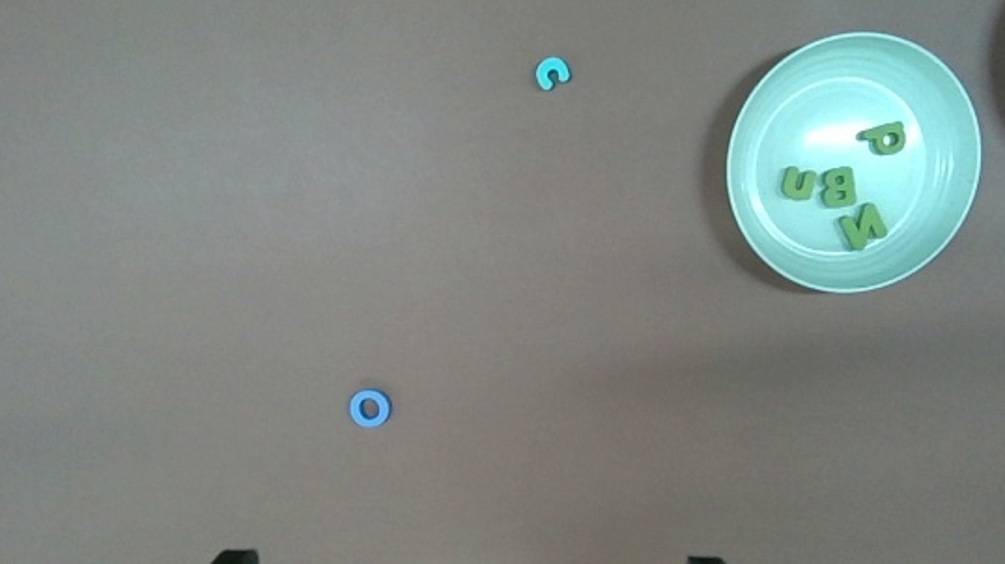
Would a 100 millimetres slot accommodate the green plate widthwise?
nope
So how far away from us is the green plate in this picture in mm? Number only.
577
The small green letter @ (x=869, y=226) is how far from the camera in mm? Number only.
579
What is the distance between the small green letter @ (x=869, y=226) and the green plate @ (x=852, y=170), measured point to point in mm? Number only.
47
